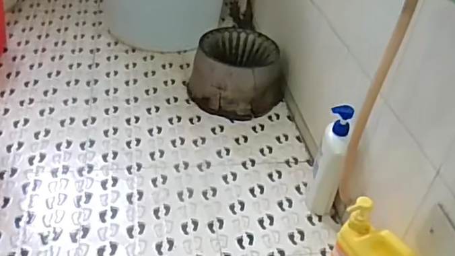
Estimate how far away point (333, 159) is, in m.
1.059
